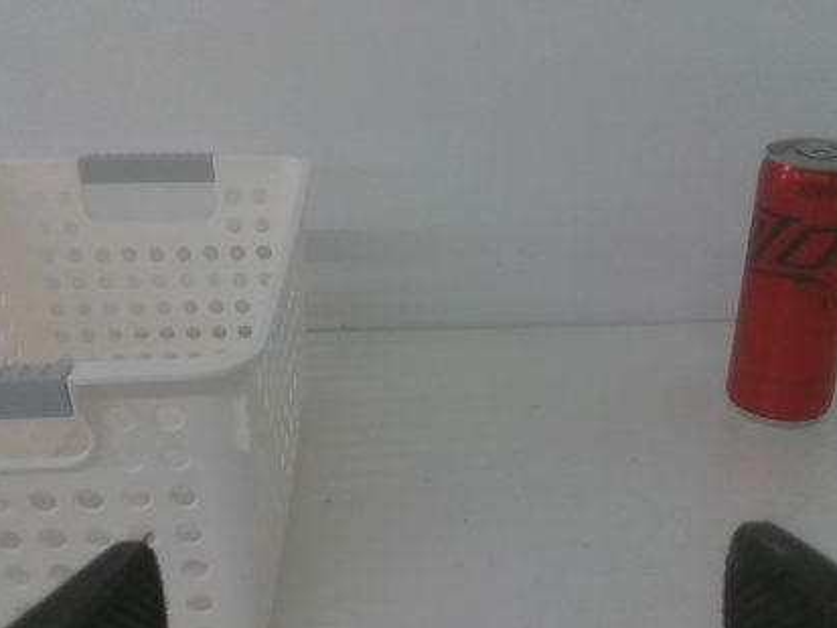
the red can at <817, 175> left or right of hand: right
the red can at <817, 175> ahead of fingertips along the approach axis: 32.2 centimetres
